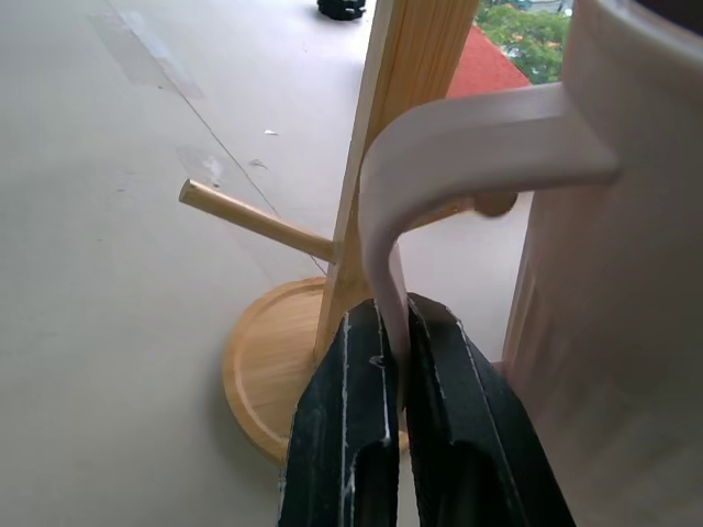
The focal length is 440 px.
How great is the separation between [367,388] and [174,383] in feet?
0.69

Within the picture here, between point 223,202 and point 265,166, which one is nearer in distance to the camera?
point 223,202

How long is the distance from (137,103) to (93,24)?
0.16 metres

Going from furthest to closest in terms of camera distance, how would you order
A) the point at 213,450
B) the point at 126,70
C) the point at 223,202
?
the point at 126,70, the point at 213,450, the point at 223,202

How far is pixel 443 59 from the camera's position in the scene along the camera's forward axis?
0.412 feet

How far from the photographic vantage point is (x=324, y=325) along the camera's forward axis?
20.9 centimetres

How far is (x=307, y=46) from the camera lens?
50.7 cm

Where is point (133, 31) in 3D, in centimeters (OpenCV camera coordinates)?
(-23.2, -25.4, 46.9)

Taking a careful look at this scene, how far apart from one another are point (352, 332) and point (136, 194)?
0.982ft

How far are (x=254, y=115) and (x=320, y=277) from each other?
0.20 meters

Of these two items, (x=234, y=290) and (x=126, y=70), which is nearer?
(x=234, y=290)

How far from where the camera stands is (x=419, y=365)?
6.9cm

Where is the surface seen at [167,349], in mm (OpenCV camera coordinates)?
(-104, 51, 252)

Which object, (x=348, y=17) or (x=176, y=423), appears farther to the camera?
(x=348, y=17)

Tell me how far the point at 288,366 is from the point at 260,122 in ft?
0.82

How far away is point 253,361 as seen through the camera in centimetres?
23.9

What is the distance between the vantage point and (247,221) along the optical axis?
0.16 meters

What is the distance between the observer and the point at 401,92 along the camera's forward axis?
0.13m

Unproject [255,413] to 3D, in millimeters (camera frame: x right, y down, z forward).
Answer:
(-46, 76, 219)

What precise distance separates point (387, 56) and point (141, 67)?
0.40 m

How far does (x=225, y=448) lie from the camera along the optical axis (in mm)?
223

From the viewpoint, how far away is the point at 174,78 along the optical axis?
0.42 metres

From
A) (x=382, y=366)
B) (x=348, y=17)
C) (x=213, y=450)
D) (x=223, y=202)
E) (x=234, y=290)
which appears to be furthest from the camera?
(x=348, y=17)
